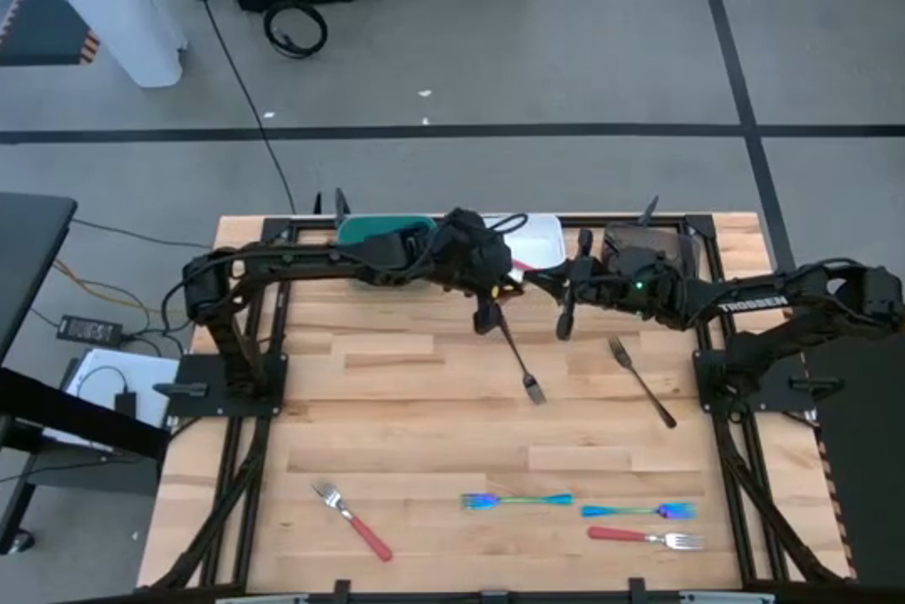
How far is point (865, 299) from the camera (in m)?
0.69
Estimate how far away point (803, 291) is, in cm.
69.3
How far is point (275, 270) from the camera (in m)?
0.69
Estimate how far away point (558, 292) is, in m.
0.85
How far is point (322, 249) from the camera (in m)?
0.73
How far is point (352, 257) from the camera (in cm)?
74.2
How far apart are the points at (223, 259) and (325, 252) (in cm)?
13.9
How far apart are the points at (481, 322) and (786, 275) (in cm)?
43.4
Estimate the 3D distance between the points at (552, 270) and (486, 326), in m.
0.15
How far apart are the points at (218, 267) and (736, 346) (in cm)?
81.5
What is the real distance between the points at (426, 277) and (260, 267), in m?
0.24
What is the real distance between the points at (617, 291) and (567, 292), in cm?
8.0
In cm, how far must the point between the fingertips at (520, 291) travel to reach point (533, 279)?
5.3
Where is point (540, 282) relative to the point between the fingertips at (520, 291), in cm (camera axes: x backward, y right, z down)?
5.1, 3.0, -1.3
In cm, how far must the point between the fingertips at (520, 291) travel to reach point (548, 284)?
7.3
